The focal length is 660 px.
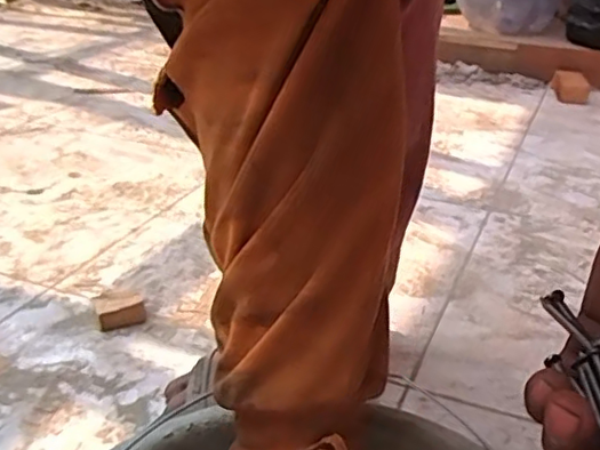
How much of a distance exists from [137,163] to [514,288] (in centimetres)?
63.7

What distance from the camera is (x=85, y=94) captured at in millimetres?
1398

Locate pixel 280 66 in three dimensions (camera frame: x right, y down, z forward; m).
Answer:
(-0.007, -0.059, 0.254)

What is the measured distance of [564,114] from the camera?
135.0 centimetres

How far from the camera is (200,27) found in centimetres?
25.9

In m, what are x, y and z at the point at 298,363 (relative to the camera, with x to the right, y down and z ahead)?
(0.000, 0.057, 0.270)

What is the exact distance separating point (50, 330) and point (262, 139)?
0.49 metres

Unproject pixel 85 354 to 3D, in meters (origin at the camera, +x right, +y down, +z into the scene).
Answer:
(-0.200, 0.123, 0.638)

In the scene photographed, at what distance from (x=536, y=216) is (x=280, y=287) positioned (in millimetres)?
724

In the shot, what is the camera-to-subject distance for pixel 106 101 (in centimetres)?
135.9

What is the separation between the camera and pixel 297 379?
0.885 ft

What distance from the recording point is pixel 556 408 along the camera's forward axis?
0.642ft

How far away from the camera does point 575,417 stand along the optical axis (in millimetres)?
190

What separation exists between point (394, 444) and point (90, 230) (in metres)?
0.63

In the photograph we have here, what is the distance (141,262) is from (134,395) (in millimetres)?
237

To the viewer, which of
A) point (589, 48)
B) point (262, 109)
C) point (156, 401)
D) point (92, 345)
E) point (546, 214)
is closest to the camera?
point (262, 109)

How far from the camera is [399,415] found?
12.97 inches

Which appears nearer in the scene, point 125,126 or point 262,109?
point 262,109

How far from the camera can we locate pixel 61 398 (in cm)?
58.6

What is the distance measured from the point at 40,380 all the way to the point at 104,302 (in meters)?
0.10

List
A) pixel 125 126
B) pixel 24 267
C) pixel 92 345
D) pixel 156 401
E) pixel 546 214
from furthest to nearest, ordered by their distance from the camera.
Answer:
pixel 125 126, pixel 546 214, pixel 24 267, pixel 92 345, pixel 156 401

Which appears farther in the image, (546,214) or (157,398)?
(546,214)
